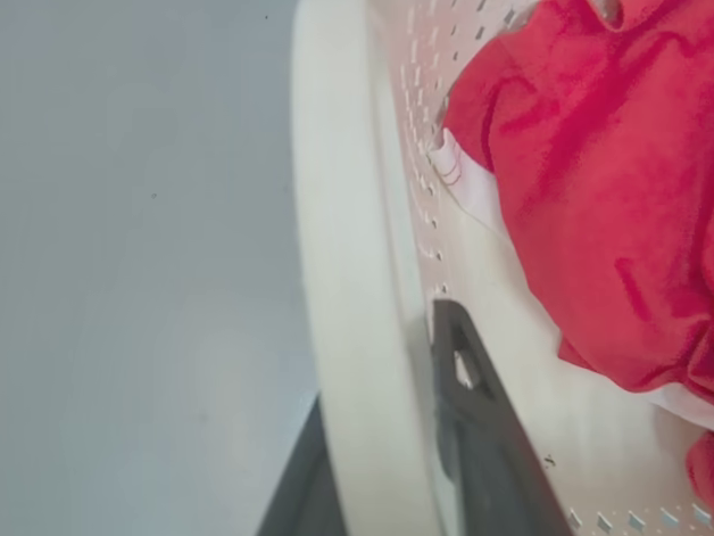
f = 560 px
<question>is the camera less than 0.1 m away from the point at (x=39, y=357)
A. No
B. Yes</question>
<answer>A</answer>
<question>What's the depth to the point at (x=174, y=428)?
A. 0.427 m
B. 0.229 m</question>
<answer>B</answer>
